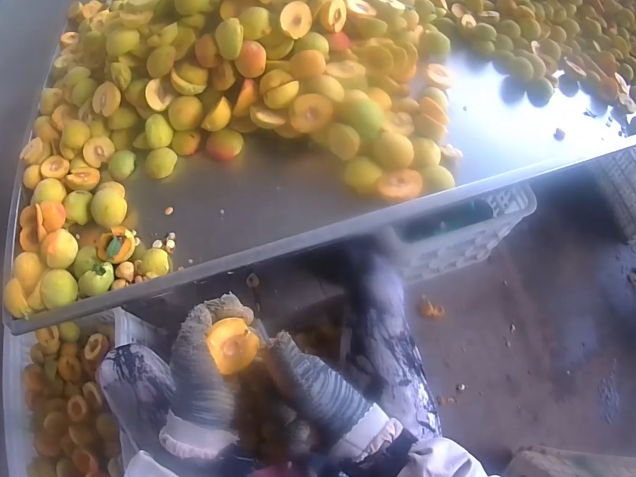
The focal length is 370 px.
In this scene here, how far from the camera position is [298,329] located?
26.42 inches

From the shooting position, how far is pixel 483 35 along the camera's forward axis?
695mm

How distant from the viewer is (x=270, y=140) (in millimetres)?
631

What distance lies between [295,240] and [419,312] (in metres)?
0.51

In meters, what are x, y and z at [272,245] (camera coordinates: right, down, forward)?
(-0.058, 0.009, 0.474)

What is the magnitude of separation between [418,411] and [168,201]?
505 millimetres

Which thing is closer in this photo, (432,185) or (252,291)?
(432,185)

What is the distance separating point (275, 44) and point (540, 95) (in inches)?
22.64

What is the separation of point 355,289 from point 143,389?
318 mm

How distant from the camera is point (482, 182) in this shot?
521 mm

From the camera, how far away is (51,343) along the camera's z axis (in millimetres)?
644

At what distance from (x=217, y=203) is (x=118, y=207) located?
166mm

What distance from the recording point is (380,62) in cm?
59.1

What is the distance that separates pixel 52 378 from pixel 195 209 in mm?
502

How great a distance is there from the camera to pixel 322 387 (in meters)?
0.31

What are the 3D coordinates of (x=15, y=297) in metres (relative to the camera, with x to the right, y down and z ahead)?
(-0.475, 0.092, 0.430)

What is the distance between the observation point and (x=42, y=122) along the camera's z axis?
597 millimetres

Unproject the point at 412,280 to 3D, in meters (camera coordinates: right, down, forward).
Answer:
(0.227, 0.099, 0.858)

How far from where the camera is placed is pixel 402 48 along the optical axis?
58.9 centimetres
